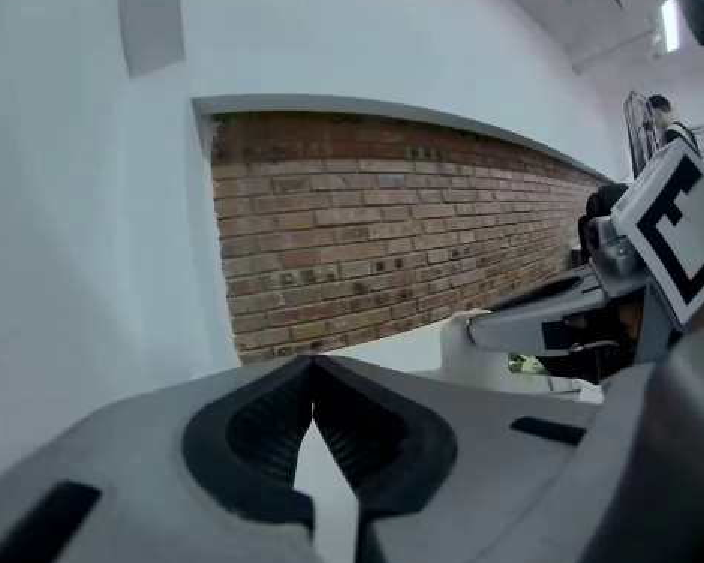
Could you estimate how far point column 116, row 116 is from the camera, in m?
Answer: Roughly 0.232 metres
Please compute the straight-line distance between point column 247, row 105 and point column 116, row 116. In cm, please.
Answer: Roughly 33.7 centimetres
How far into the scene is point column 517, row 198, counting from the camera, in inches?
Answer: Roughly 43.9 inches
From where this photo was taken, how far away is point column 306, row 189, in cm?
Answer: Roughly 64.8 centimetres
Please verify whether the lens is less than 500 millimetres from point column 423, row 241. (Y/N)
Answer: N
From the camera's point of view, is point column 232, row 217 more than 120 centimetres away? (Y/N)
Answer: N
